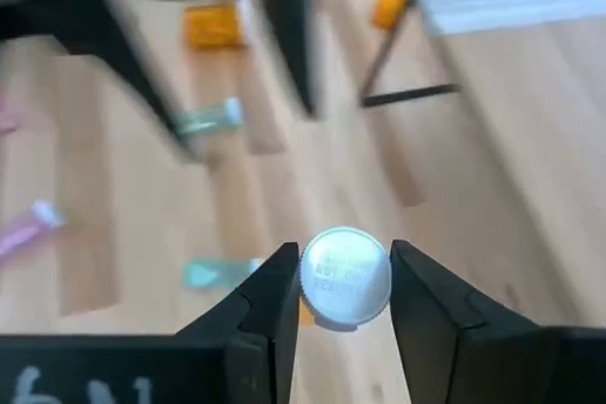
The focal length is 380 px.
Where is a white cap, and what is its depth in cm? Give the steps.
Position in the image: (345, 263)
Endpoints: (345, 227), (345, 330)
Span in pixels = 330 - 227 = 103 px
Real span ≈ 2.5 cm
Depth = focal length * real span / span in pixels = 380 * 2.5 / 103 = 9.2 cm
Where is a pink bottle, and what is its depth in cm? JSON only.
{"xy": [34, 223], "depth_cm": 31.4}
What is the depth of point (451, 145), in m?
0.413
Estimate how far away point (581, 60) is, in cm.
28.1
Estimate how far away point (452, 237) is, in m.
0.368
